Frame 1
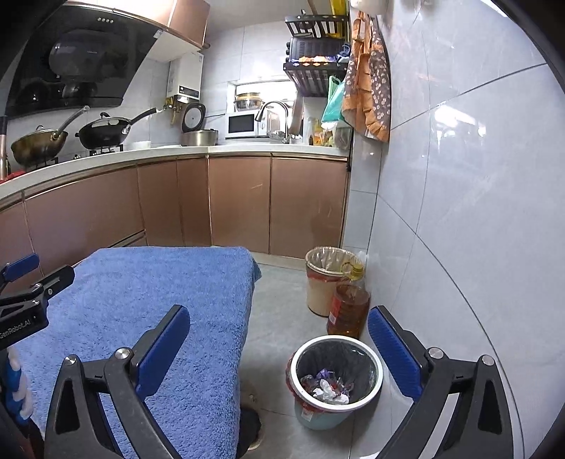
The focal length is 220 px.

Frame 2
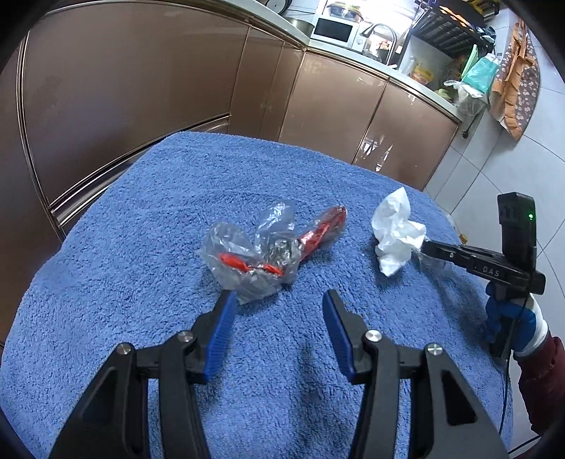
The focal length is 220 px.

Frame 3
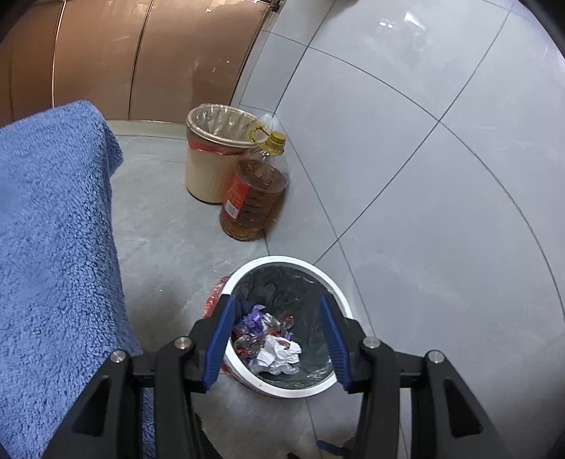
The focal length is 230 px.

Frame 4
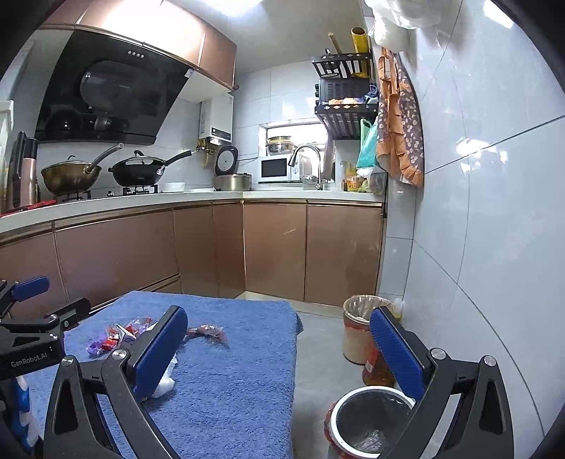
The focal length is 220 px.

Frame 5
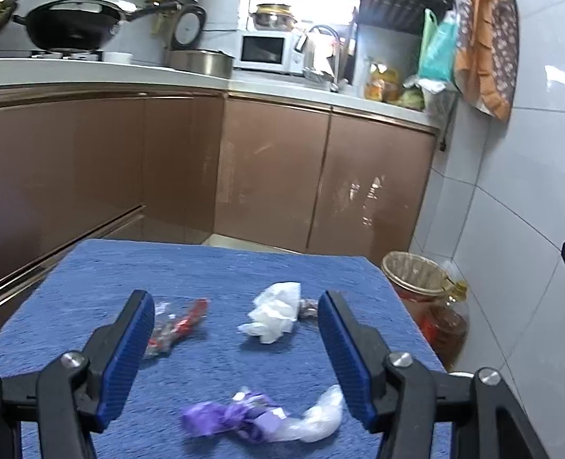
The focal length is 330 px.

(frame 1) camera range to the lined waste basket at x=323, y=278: 933 mm
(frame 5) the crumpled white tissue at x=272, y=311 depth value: 399 mm
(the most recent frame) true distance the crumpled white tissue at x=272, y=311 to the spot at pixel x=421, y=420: 347 mm
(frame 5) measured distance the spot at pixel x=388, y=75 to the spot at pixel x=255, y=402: 1698 mm
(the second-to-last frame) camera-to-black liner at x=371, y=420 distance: 466 mm
